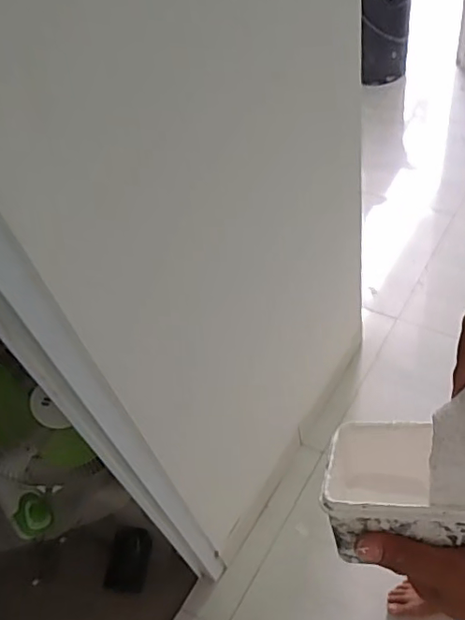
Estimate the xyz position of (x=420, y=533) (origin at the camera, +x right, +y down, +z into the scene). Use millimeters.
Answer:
(111, 132, 304)

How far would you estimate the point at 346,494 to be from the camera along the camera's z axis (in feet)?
1.209

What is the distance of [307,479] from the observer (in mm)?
1386

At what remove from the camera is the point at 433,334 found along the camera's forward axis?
5.205ft

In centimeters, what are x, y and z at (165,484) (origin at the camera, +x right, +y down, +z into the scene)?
(-10.9, 29.0, 91.0)

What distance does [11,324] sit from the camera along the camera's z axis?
2.080ft

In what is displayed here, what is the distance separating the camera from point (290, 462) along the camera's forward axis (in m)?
1.409

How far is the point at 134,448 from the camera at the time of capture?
0.821 metres

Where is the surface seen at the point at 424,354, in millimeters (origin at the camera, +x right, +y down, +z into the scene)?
(541, 131, 1550)

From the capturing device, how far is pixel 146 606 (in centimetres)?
139.4

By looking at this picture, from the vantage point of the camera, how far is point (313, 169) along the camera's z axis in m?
2.122

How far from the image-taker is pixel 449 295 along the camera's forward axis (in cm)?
165.0
